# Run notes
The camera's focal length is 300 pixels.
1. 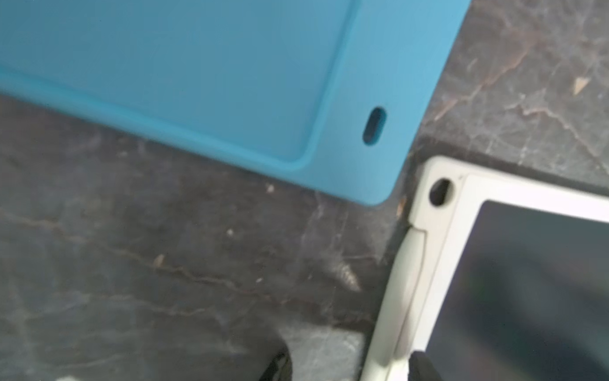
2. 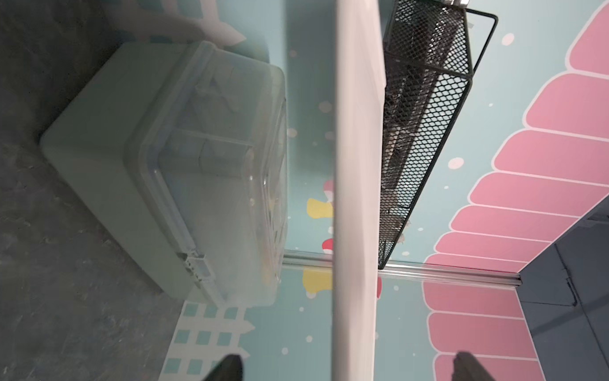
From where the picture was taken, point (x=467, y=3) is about 13.6 inches away.
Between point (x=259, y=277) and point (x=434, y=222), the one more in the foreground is point (x=259, y=277).
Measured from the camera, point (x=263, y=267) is 19.1 inches away.
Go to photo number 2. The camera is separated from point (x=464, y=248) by 30.3 inches.
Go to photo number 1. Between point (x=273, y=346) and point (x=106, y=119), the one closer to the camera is point (x=106, y=119).
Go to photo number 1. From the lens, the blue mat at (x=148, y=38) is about 2.5 inches away.
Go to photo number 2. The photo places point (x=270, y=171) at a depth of 15.1 inches.
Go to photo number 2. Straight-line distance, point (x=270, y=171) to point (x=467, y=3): 12.1 inches.
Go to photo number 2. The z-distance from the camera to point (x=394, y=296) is 32.0 inches.
